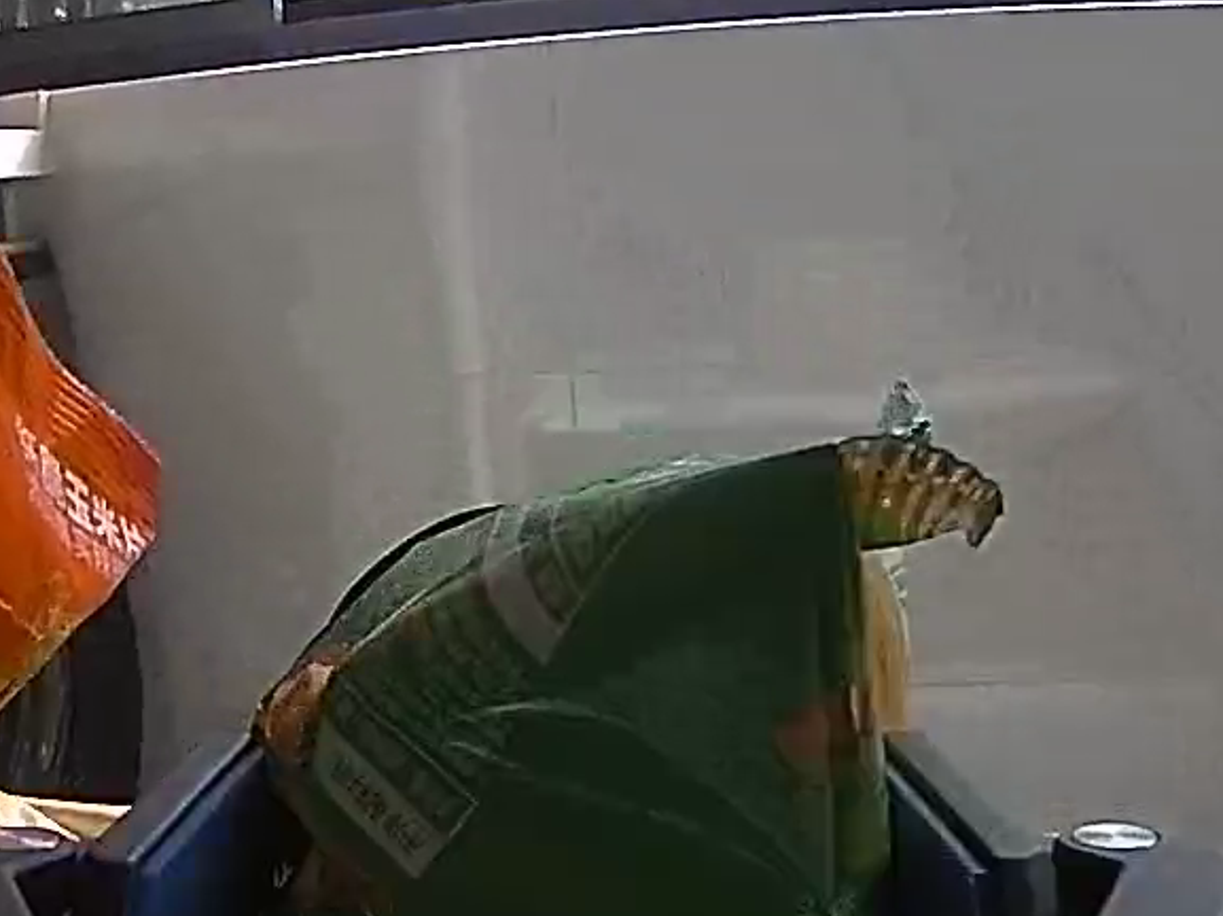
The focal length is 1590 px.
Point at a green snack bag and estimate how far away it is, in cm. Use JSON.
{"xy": [634, 783], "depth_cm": 11.0}
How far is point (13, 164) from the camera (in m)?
1.432
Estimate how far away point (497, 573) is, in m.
0.115
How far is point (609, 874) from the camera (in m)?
0.109
